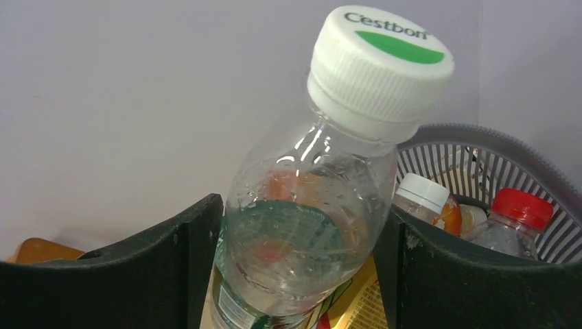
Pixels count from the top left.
In this frame rotated by 180 degrees, is the bottle at (520,214) to the left or right of the white cap at (382,65)?
A. right
B. left
B
If a level laser beam moves upward across the image from its bottom, which of the bottle at (520,214) or the white cap at (382,65) does it cross first?
A. the bottle
B. the white cap
A
Sliding the white cap at (382,65) straight sideways in the image until it meets the bottle at (520,214), which direction would it travel: left or right?
A. left
B. right
B
If the photo were a map with north at the top, would the white cap at (382,65) be north of the bottle at (520,214)?
A. yes
B. no
A
